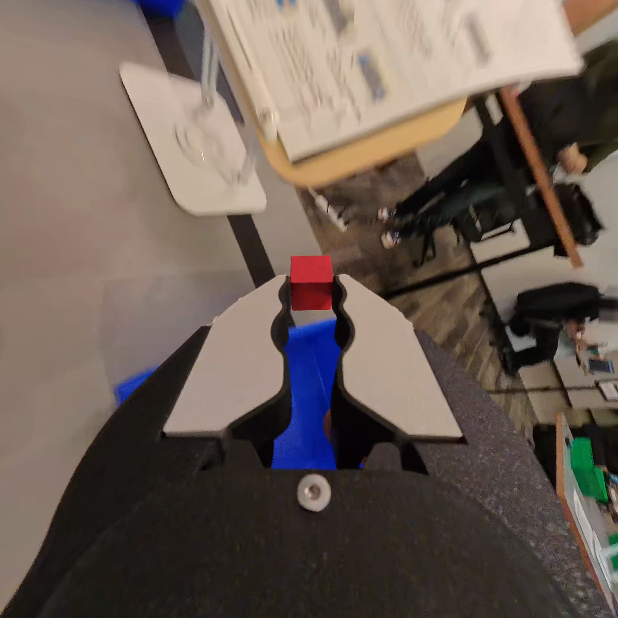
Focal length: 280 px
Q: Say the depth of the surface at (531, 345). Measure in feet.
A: The camera's distance to the surface at (531, 345) comes out to 12.2 ft.
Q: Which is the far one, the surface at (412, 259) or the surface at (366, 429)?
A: Of the two, the surface at (412, 259) and the surface at (366, 429), the farther is the surface at (412, 259).
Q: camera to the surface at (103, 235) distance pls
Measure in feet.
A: The depth of the surface at (103, 235) is 1.0 ft.
